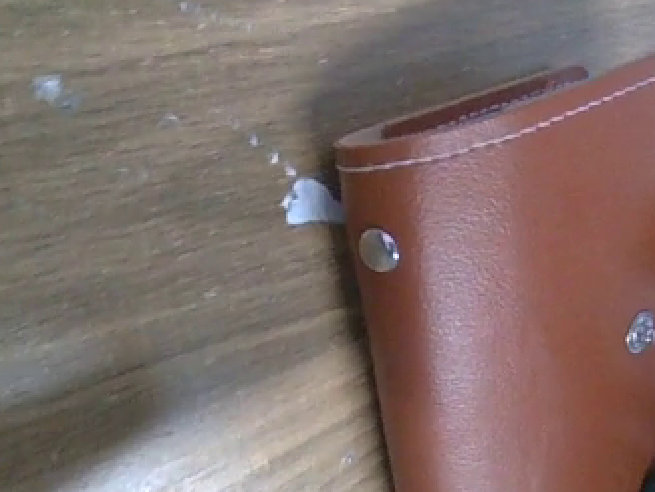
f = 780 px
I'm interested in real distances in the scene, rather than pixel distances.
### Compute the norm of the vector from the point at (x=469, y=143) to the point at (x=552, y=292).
3 centimetres

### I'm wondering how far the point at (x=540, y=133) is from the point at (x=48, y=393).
8 centimetres

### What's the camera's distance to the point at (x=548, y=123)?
12 centimetres

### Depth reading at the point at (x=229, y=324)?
11 centimetres

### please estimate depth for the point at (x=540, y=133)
12 centimetres

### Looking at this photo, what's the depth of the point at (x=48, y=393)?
10 centimetres

